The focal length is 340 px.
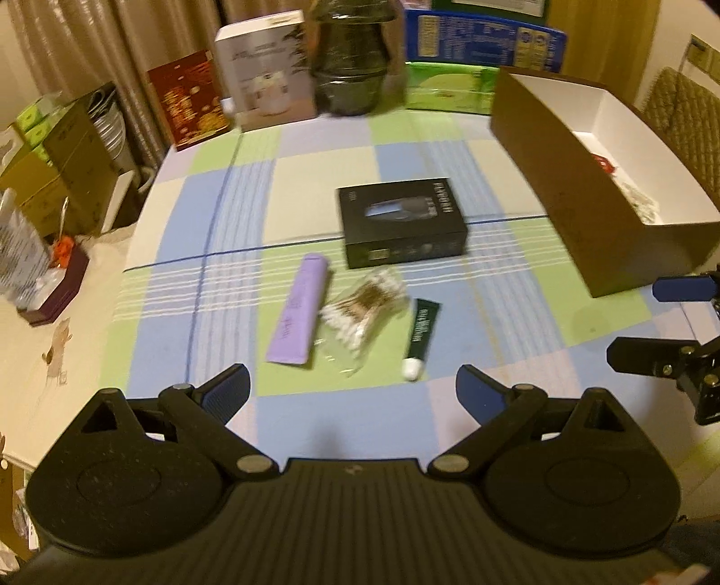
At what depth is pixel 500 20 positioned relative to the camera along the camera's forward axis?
36.1 centimetres

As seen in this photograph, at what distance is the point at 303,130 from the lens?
50.7cm

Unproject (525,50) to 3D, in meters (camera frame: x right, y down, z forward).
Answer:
(0.285, -0.390, 0.398)

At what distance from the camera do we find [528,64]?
0.42 m

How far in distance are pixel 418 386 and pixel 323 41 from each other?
495 millimetres

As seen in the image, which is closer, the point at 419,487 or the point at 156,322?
the point at 419,487

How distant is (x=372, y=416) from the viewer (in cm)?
26.1

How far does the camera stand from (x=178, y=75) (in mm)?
394

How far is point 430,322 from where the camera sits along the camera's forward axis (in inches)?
11.87

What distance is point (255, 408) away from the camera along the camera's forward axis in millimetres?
269

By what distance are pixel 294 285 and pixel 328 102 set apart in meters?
0.41

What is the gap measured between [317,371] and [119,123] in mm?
1480

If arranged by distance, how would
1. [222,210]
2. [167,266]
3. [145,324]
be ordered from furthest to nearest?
[222,210] > [167,266] > [145,324]

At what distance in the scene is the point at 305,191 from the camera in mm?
421

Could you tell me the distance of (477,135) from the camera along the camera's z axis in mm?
479

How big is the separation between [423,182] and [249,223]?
8.39 inches

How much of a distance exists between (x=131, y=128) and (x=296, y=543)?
1.75 m

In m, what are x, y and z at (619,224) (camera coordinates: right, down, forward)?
(0.254, -0.059, 0.241)

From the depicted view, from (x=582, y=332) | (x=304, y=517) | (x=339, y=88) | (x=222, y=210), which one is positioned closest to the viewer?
(x=304, y=517)

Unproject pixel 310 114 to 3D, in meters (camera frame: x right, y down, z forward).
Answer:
(-0.073, -0.295, 0.518)

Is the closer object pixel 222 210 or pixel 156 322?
pixel 156 322

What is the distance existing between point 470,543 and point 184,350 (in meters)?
0.33

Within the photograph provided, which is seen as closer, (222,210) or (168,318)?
(168,318)
